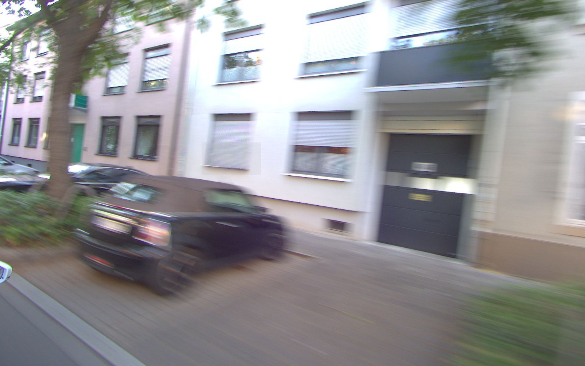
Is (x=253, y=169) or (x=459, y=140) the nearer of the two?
(x=459, y=140)

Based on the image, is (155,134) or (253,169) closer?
(253,169)

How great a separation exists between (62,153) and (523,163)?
29.2ft

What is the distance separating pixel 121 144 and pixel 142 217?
1310 centimetres

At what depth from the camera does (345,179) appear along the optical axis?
866 centimetres

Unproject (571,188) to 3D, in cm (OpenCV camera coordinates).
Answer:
(563, -6, 610)

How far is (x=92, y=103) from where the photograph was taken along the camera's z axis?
16.3 meters

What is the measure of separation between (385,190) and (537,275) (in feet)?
12.5

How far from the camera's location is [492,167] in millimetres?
6735

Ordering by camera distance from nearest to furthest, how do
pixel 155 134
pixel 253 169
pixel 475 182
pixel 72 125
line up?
pixel 72 125 < pixel 475 182 < pixel 253 169 < pixel 155 134

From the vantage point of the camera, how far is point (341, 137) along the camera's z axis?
28.6 feet

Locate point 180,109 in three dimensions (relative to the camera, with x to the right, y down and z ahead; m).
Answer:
(-4.65, -3.23, 12.36)

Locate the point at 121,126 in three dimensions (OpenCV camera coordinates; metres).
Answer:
(-8.55, -3.10, 14.89)

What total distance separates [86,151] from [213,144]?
957 centimetres

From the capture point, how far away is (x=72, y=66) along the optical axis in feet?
15.4

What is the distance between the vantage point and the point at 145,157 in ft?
44.8

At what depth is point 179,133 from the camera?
12.3 metres

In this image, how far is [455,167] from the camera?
7733 mm

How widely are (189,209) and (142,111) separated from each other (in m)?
11.9

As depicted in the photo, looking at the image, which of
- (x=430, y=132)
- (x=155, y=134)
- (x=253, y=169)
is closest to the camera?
(x=430, y=132)

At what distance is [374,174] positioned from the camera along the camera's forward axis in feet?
28.1

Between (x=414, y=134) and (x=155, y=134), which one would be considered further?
(x=155, y=134)

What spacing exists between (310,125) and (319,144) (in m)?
0.69
